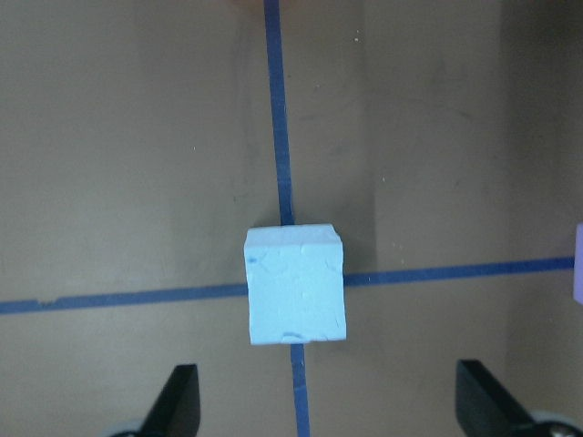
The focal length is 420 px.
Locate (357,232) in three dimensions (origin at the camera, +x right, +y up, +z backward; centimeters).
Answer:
(4.7, -1.0, -31.0)

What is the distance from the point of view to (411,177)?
0.30 m

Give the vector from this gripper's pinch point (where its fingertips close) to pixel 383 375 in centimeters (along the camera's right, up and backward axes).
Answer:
(5.9, -6.6, -17.2)

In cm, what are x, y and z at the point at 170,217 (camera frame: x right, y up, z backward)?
(-8.8, 0.1, -30.3)

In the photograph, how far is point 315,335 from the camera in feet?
0.85

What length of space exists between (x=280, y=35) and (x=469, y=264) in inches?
8.39

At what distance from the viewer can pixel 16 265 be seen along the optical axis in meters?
0.31

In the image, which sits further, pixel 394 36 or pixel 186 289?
pixel 186 289

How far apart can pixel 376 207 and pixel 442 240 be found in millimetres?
56

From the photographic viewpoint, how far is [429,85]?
290mm

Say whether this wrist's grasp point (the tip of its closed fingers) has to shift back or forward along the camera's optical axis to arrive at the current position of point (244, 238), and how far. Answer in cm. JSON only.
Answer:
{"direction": "forward", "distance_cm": 14.8}

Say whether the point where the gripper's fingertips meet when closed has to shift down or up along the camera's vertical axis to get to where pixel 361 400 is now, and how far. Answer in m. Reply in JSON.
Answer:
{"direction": "down", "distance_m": 0.087}

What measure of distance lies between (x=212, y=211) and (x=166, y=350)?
0.12 metres

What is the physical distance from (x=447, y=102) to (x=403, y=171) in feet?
0.18

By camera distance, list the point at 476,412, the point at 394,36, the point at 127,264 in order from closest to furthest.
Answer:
1. the point at 476,412
2. the point at 394,36
3. the point at 127,264

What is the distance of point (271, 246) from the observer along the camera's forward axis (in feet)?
0.83

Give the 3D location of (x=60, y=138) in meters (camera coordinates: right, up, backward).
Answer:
(-0.160, 0.055, -0.291)

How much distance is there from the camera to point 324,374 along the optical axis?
1.087 feet

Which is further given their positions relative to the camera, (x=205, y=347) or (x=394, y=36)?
(x=205, y=347)

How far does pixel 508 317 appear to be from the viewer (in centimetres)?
32.6

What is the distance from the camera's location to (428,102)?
29.3cm

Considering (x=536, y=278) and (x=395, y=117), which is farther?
(x=536, y=278)

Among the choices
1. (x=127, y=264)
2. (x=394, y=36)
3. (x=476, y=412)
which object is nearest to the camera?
(x=476, y=412)

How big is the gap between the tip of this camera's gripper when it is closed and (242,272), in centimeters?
16.2

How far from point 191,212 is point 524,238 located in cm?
24.5

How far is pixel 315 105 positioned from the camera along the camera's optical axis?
11.46 inches

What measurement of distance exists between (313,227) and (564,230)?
0.19 metres
